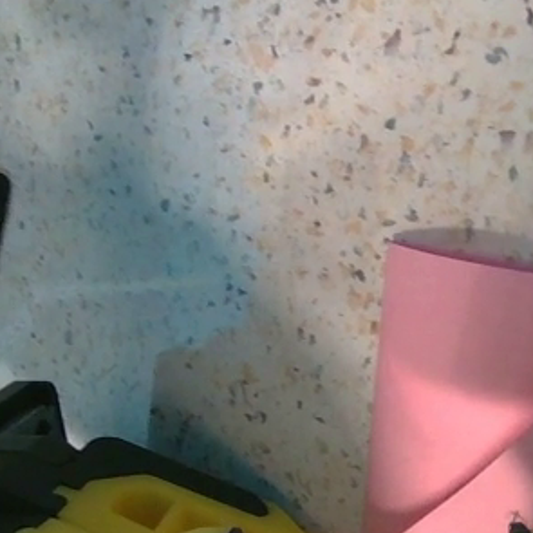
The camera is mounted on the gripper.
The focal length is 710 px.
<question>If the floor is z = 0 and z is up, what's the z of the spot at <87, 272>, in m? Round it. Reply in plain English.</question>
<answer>It's 0.00 meters up.</answer>
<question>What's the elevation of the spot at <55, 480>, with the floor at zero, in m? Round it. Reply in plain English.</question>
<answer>Its height is 0.04 meters.</answer>
